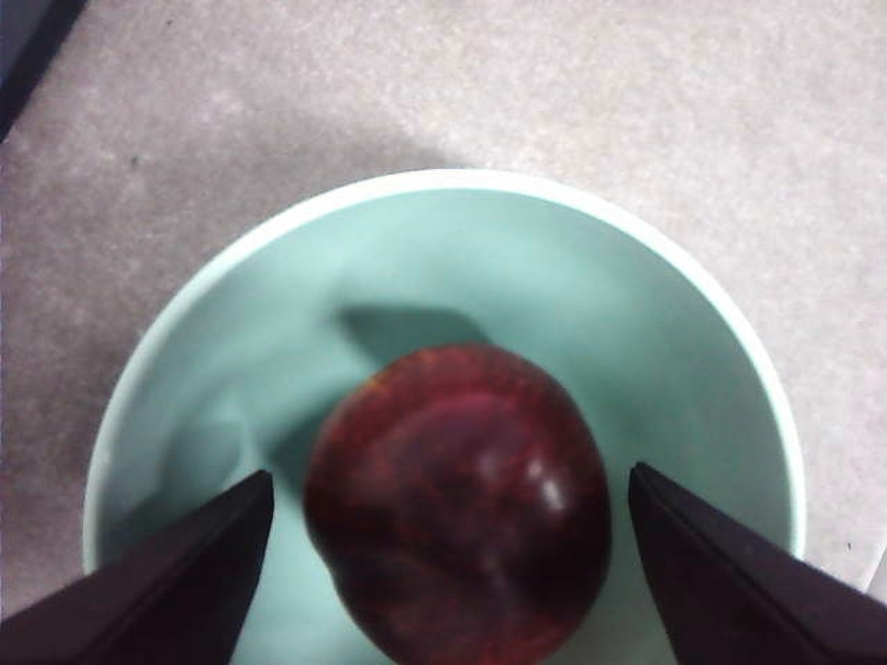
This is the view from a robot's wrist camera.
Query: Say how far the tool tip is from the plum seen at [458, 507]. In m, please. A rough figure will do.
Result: Measured from the fingertips, the plum seen at [458, 507] is 0.02 metres away.
